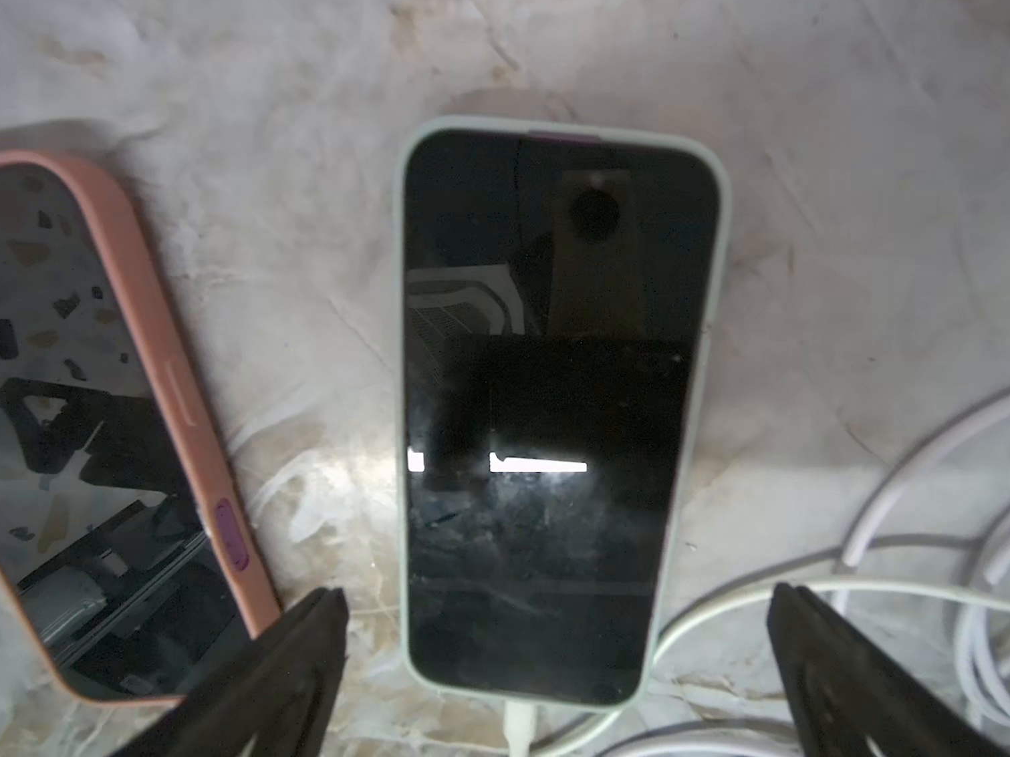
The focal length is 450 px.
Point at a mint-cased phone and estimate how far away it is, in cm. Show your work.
Pixel: (557, 407)
Edge pixels: (401, 424), (689, 454)
Apparent span = √((689 - 401)² + (454 - 424)²) = 290 px
Real span ≈ 7.2 cm
Depth = focal length · real span / apparent span = 450 · 7.2 / 290 = 11.2 cm
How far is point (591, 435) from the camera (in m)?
0.112
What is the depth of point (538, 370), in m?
0.107
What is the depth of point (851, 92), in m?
0.100
